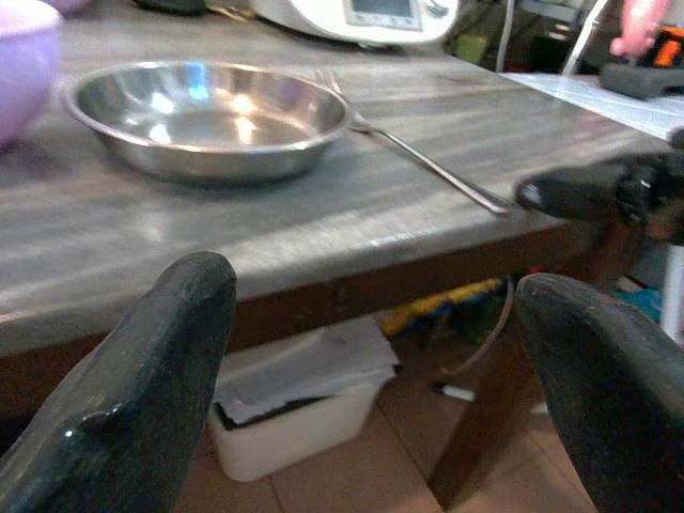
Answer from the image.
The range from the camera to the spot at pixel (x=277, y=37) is 561 mm.
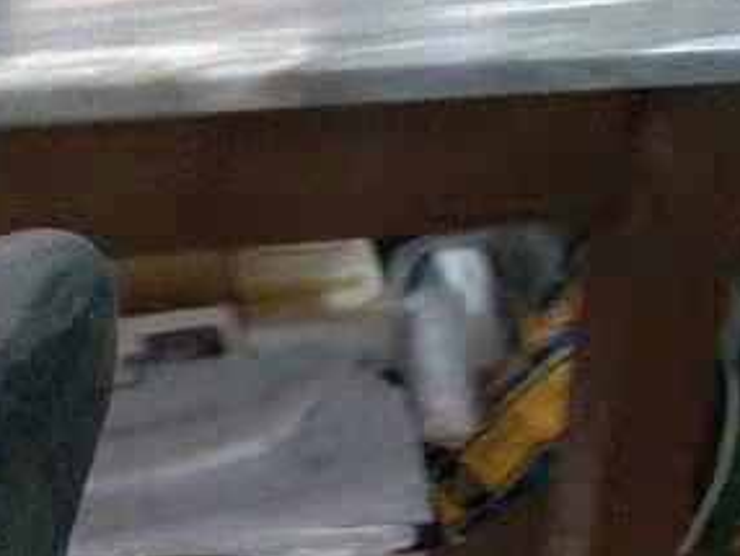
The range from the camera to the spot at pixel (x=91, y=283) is 92 mm.
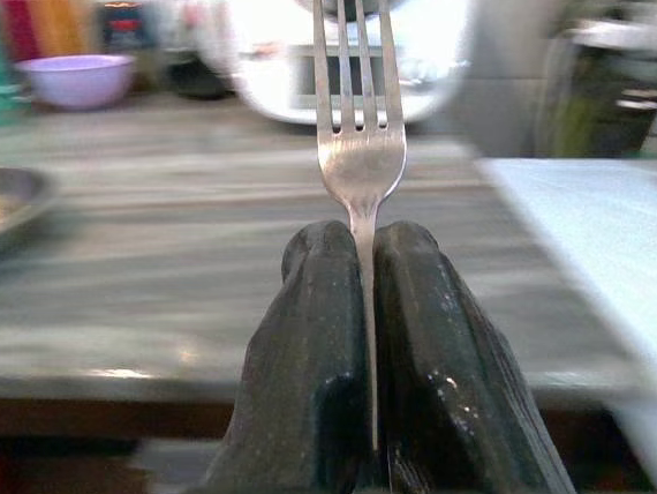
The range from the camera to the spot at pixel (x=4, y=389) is 213 mm.
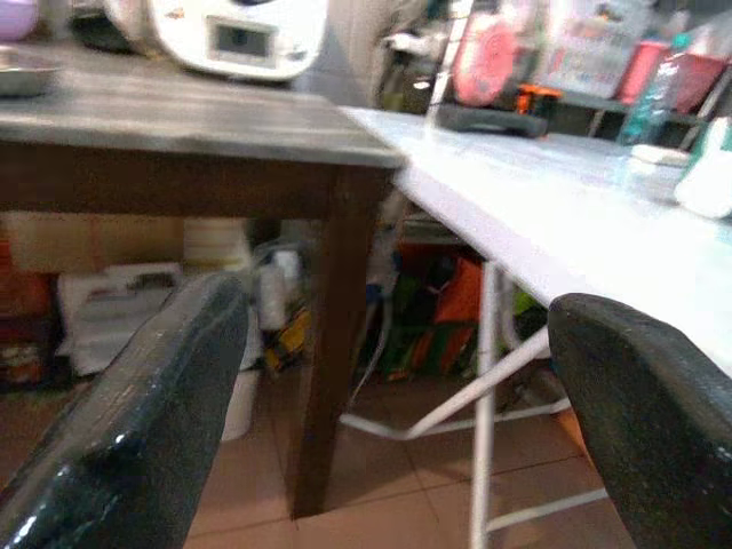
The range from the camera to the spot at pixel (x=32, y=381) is 1050 mm.
